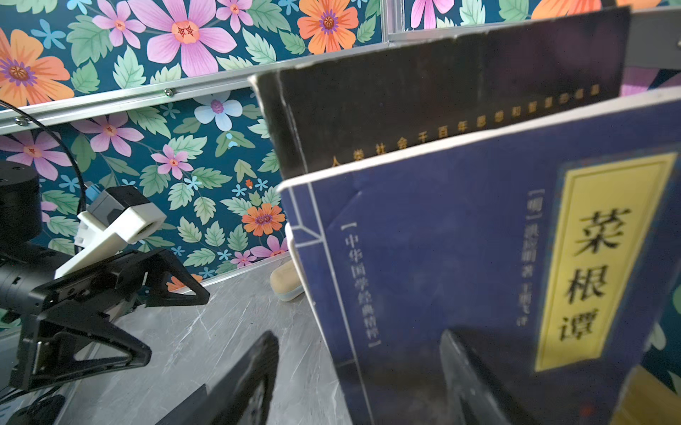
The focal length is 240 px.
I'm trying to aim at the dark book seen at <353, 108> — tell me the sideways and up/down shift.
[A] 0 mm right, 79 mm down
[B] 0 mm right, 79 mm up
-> B
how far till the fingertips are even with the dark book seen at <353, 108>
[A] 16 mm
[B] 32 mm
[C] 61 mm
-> A
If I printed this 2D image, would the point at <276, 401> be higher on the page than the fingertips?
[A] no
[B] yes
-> A
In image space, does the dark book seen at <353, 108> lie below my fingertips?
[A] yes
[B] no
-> B
